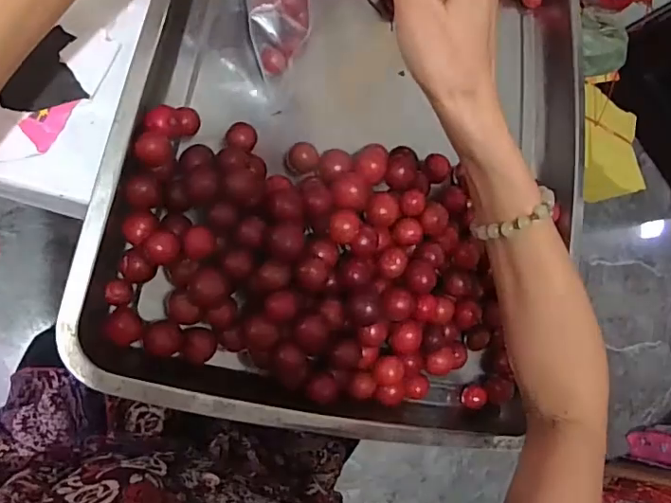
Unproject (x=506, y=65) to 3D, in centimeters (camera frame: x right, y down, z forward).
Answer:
(17.6, -17.2, 54.1)

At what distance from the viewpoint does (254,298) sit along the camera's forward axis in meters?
0.384

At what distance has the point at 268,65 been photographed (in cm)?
41.5

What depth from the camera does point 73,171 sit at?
37.1cm

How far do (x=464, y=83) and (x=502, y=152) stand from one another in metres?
0.045

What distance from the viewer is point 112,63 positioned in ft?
1.248

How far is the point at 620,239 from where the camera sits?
1825 millimetres

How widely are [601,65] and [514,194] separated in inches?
41.15

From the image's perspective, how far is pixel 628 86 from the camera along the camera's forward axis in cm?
178.9

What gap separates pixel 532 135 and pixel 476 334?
19.5 cm

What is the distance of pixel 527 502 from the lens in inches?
12.70

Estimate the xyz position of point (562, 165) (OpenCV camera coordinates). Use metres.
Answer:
(0.210, -0.069, 0.502)

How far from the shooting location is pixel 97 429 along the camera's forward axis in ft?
1.564

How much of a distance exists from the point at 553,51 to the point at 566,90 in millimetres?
45

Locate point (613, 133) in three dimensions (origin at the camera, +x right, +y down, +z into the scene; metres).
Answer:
(0.745, -0.269, 1.391)

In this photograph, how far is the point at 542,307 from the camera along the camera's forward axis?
0.341m
